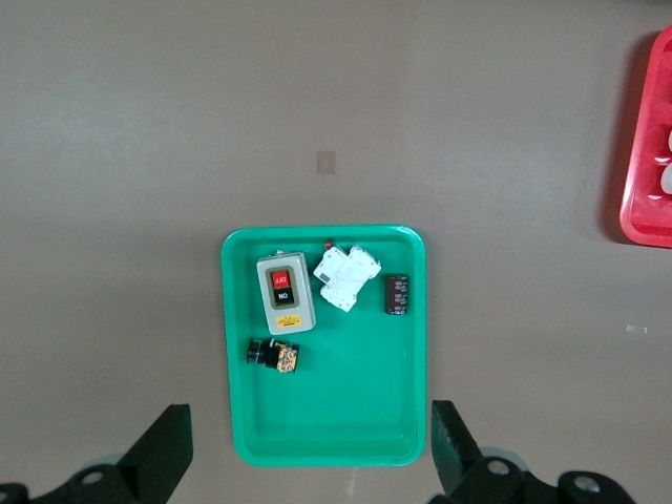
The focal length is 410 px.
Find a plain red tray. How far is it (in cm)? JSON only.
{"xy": [647, 205], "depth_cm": 51.2}
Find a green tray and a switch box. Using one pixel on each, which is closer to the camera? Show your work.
Green tray: at (351, 406), depth ≈ 57.2 cm
Switch box: at (284, 272), depth ≈ 50.0 cm
Compare the depths: 50.0 < 57.2
Closer: switch box
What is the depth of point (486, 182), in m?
0.519
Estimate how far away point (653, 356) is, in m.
0.543
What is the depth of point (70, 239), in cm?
55.2
